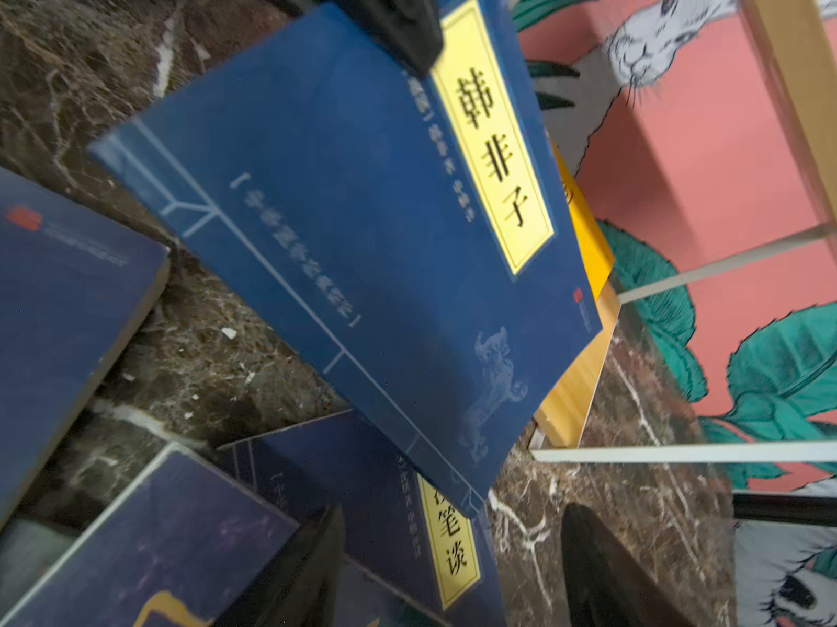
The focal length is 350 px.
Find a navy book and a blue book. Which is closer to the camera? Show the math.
Navy book: at (323, 462), depth: about 15.9 cm
Blue book: at (361, 190), depth: about 10.6 cm
Comparison: 10.6 < 15.9
Answer: blue book
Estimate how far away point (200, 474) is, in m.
0.10
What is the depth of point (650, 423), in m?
0.45
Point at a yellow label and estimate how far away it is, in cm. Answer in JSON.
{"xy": [466, 70], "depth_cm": 12.3}
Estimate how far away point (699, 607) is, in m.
0.40
